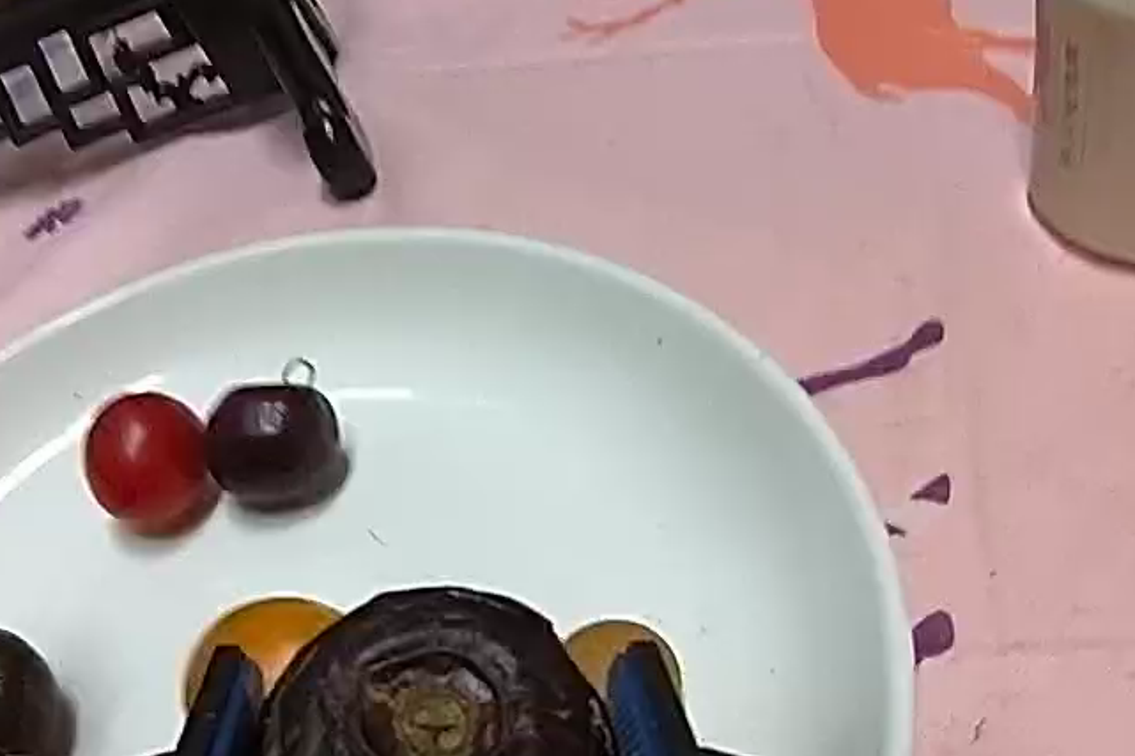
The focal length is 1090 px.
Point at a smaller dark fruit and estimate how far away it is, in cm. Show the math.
Location: (277, 431)
Edge pixels: (206, 455), (341, 435)
Size in the image = sqrt((341 - 206)^2 + (455 - 435)^2) = 136 px
Actual size: about 3.1 cm
Depth = focal length * actual size / size in the image = 1090 * 3.1 / 136 = 24.8 cm
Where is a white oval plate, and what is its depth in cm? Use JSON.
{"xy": [562, 438], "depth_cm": 24.1}
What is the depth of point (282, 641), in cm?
18.0
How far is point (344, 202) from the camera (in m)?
0.361
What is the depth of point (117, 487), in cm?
24.4
